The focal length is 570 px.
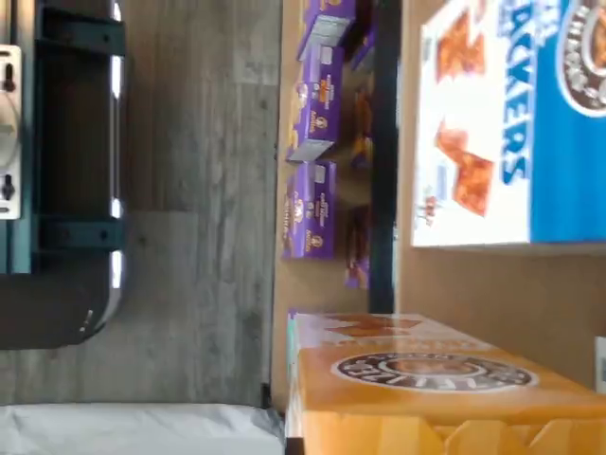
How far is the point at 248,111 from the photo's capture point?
1.083 metres

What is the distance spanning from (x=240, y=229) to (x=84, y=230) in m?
0.417

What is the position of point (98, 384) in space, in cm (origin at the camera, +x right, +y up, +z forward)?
(-37.5, -25.7, 101.1)

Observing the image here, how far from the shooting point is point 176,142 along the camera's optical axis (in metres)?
1.056

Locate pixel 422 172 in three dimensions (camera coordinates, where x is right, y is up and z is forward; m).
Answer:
(0.069, 0.040, 0.350)

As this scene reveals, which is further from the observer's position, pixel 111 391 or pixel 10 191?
pixel 111 391

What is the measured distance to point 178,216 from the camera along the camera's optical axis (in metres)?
1.050

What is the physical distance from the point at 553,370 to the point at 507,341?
38mm

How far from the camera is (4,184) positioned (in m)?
0.618

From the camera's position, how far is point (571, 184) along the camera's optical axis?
0.209 m

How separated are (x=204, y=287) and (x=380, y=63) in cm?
71.4

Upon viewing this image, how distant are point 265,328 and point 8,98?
1.988 ft

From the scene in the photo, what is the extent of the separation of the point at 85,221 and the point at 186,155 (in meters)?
0.405

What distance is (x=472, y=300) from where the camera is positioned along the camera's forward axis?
369 millimetres

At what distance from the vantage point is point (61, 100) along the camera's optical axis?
2.301 ft

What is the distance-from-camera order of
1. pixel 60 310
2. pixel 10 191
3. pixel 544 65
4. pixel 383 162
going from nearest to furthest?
pixel 544 65 → pixel 383 162 → pixel 10 191 → pixel 60 310

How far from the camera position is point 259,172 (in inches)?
42.60

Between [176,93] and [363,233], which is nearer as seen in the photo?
[363,233]

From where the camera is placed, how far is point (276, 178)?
1.061 metres

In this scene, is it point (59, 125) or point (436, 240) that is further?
point (59, 125)

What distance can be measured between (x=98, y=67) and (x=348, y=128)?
1.528ft

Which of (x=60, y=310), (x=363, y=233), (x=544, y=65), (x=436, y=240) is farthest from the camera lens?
(x=363, y=233)

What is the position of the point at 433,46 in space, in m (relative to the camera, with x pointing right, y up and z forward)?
(0.074, 0.115, 0.347)
